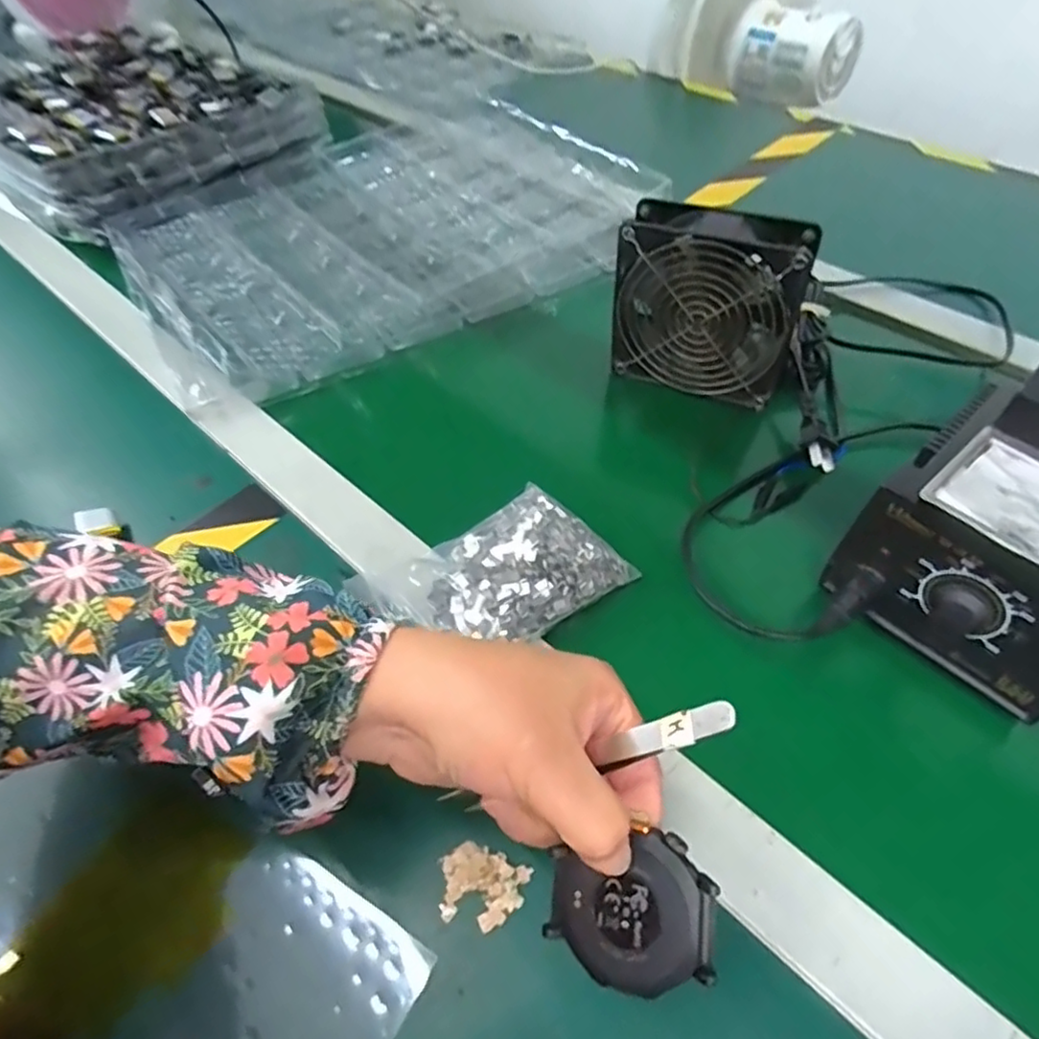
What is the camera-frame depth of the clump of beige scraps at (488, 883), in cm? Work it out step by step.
Opposite edges: (441, 871), (524, 897)
Real size parallel to the image plane: about 3.7 cm
Size in pixels = sqrt((524 - 441)^2 + (897 - 871)^2) = 87 px
Focal length: about 640 px
Depth = focal length * real size / size in pixels = 640 * 3.7 / 87 = 27.2 cm
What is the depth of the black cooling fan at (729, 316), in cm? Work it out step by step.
Opposite edges: (616, 258), (806, 297)
Real size parallel to the image plane: about 13.3 cm
Size in pixels = sqrt((806 - 616)^2 + (297 - 258)^2) = 194 px
Depth = focal length * real size / size in pixels = 640 * 13.3 / 194 = 43.9 cm
